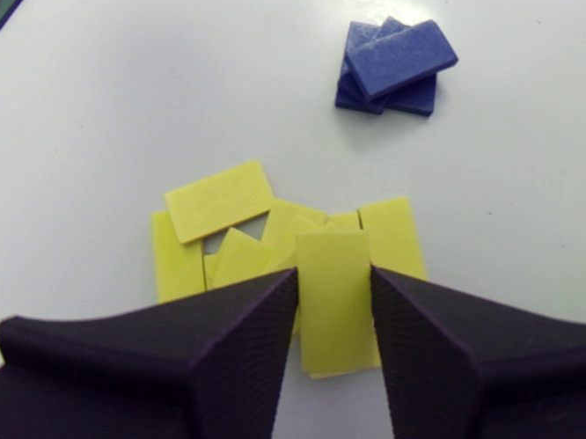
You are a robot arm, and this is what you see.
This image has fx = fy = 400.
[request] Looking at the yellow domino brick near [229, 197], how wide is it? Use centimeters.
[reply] roughly 2.2 cm
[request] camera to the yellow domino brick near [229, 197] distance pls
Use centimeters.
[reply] roughly 15.6 cm
